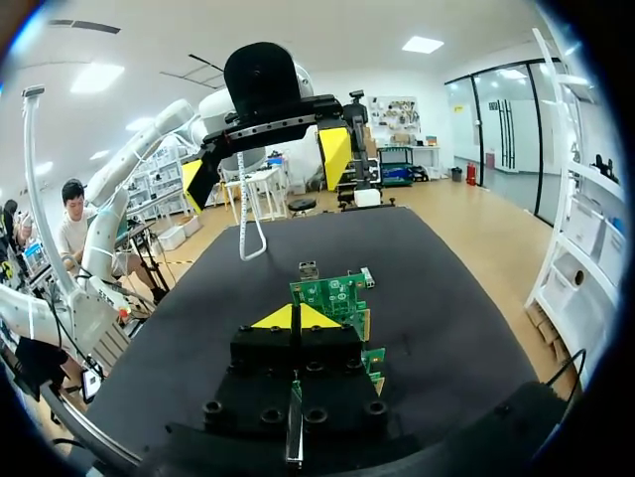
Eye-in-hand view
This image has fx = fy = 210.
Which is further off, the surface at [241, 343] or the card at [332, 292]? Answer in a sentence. My answer is the card at [332, 292].
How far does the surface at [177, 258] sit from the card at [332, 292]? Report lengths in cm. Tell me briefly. 274.1 centimetres or so.
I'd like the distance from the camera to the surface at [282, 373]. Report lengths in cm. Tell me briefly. 6.4 centimetres from the camera.
